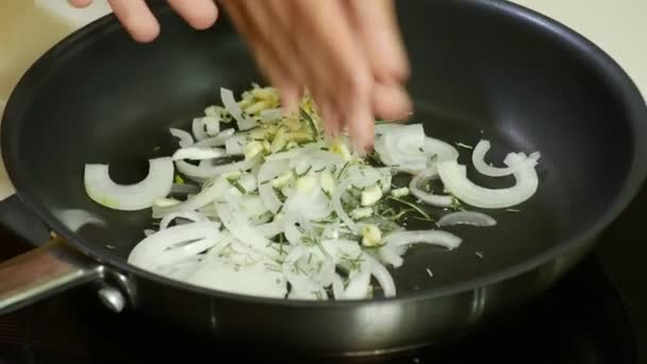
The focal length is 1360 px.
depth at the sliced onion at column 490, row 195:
62.3 cm.
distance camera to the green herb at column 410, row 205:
62.0 cm.
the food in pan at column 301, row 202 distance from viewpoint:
60.5 cm.
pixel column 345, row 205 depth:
61.5 cm.
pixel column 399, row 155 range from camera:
64.3 cm.
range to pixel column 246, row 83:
69.2 cm.
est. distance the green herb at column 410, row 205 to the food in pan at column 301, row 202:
5.1 cm.
